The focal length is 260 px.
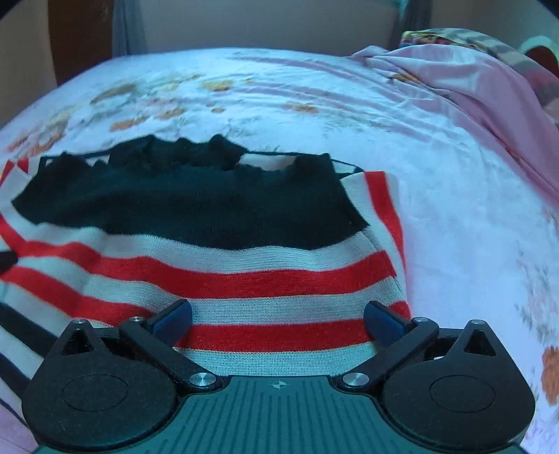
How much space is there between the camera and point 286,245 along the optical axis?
16.9cm

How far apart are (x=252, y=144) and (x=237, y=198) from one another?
11.2 centimetres

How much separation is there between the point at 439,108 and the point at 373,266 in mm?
530

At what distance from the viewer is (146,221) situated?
16.8cm

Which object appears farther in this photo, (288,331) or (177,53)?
(177,53)

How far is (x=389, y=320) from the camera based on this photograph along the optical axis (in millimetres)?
101

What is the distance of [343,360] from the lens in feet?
0.408

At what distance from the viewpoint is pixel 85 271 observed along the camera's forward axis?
0.449 ft

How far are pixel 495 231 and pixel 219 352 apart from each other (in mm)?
304

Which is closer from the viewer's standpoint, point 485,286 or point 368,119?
point 485,286

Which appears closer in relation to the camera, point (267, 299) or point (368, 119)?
point (267, 299)

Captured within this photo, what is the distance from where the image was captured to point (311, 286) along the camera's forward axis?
0.494 ft

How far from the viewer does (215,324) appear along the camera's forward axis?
0.135 metres

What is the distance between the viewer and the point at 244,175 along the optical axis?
9.00 inches

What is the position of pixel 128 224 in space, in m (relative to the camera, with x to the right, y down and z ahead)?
(-0.106, -0.012, 0.163)

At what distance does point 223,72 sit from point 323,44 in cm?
122.4

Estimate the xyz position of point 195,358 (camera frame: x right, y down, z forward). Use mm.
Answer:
(-44, 62, 123)

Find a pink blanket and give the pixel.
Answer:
(489, 104)
